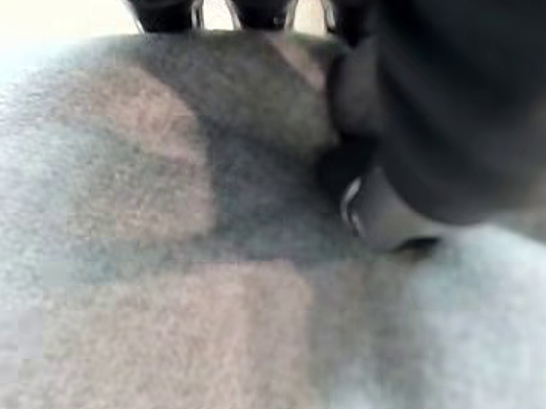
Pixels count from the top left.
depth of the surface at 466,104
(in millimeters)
about 57 millimeters
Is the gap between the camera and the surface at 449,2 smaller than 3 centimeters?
no
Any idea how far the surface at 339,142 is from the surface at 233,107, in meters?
about 0.026 meters
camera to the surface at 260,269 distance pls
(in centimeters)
about 11.0 centimeters
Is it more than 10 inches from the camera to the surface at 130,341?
no
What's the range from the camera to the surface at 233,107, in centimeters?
about 11.6 centimeters
